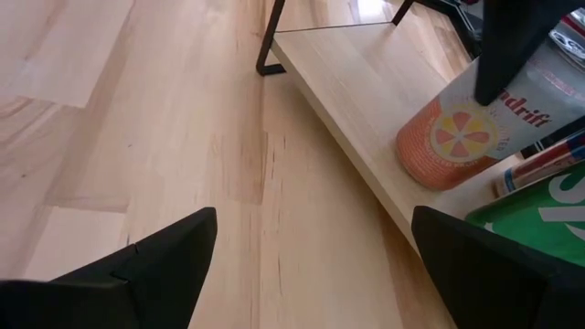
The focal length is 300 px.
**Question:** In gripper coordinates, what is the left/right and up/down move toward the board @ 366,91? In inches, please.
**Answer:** 2.4 inches to the right and 0.9 inches up

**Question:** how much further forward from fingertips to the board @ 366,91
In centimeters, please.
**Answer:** 19.5 centimeters

